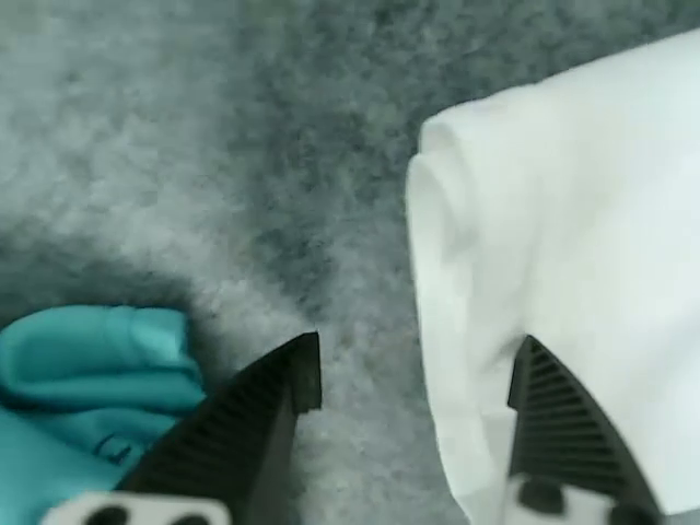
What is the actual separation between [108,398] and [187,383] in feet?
0.059

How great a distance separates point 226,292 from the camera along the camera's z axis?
12.5 cm

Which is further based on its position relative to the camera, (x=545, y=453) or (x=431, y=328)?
(x=431, y=328)

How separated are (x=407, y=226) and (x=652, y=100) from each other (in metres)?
0.058

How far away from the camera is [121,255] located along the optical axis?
0.388ft

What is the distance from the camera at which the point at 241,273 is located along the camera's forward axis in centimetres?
12.3

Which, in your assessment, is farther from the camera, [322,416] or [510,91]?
[322,416]

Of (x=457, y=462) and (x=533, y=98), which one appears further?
(x=457, y=462)

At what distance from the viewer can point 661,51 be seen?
0.339ft

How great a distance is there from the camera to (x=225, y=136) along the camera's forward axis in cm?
10.6

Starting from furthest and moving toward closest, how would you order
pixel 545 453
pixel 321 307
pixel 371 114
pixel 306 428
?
pixel 306 428 → pixel 321 307 → pixel 371 114 → pixel 545 453

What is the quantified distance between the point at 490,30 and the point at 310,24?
3.6 cm

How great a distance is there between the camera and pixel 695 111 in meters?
0.106

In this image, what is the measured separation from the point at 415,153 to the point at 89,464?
0.094 m

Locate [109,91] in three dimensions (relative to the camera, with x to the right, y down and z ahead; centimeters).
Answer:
(-4.9, -3.5, 10.1)

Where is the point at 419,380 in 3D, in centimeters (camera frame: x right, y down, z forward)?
(2.1, 3.4, 14.3)

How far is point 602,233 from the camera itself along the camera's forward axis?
0.115 m

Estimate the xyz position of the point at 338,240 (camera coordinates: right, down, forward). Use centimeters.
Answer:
(-0.2, -0.6, 12.0)

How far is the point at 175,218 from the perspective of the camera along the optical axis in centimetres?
11.5

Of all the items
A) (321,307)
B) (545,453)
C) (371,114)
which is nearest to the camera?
(545,453)

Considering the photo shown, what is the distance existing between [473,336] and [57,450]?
3.82 inches

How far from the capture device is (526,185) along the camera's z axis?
0.356ft

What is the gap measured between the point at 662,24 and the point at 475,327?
0.254 feet
